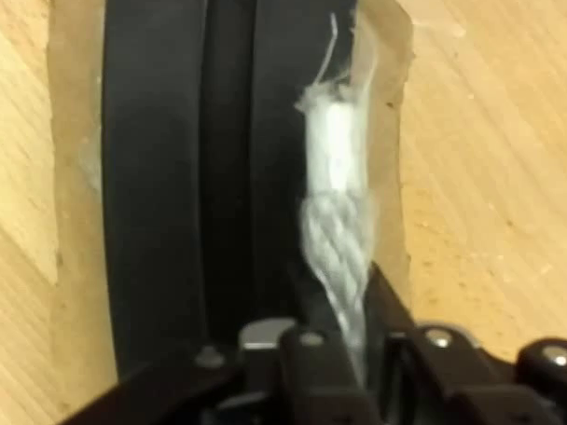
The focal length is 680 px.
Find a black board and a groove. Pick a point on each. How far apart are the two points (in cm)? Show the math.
Black board: pixel (156, 136), depth: about 16.7 cm
Groove: pixel (228, 136), depth: about 17.1 cm
Difference across the image: about 1.8 cm
Depth difference = 17.1 - 16.7 = 0.4 cm
Distance = sqrt(difference across the image^2 + depth difference^2) = sqrt(1.8^2 + 0.4^2) = 1.8 cm
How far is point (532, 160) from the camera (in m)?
0.250
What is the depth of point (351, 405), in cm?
9.9
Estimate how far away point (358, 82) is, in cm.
17.0
